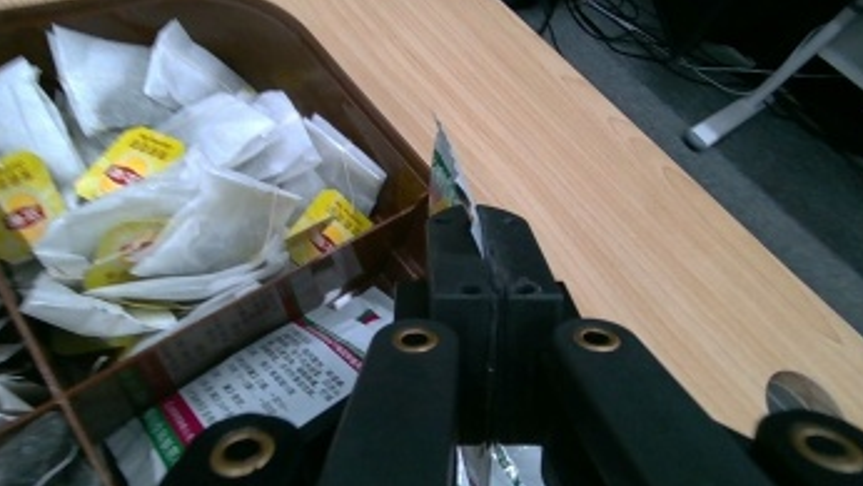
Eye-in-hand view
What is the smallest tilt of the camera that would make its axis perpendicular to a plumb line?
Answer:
about 54 deg
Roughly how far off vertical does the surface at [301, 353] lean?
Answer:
about 54 deg
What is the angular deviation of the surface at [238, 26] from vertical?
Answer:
about 14 deg
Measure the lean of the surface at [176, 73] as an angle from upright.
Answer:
about 69 deg
